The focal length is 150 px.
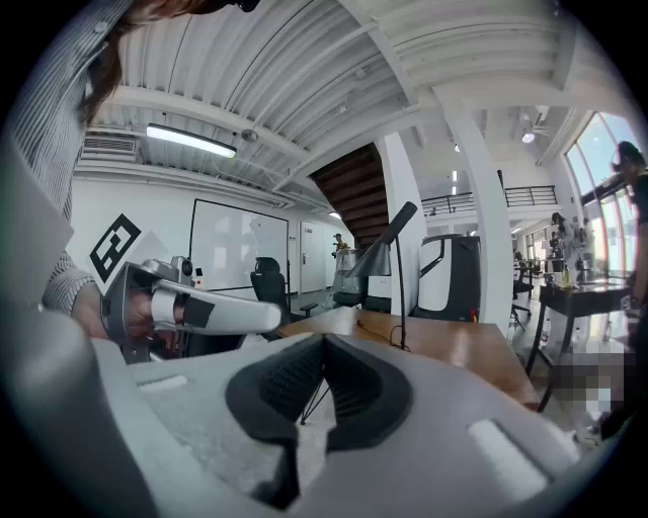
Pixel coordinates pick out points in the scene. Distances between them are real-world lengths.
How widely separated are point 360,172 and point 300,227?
245.4 cm

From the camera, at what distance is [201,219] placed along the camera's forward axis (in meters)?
1.30

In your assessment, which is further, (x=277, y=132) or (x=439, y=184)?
(x=439, y=184)

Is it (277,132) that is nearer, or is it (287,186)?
(277,132)

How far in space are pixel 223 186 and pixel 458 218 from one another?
302.66 inches

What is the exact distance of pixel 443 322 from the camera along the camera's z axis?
28.49 inches

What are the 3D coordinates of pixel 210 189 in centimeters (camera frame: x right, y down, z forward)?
(-229.1, -138.6, 246.2)

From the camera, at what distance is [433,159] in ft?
15.85

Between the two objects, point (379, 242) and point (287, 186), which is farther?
point (287, 186)

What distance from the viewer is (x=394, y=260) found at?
1.53 meters

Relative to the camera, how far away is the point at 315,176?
8.625 feet

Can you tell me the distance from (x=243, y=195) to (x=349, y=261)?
8.666ft

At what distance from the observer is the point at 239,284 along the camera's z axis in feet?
5.31

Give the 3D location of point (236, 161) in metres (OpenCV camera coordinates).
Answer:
(-1.611, -1.779, 2.263)

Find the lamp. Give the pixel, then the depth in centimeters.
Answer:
[383,250], 45.8 centimeters

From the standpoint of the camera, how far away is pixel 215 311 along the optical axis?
95 mm

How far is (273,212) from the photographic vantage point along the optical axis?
12.131 ft

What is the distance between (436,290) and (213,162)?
384.3 cm
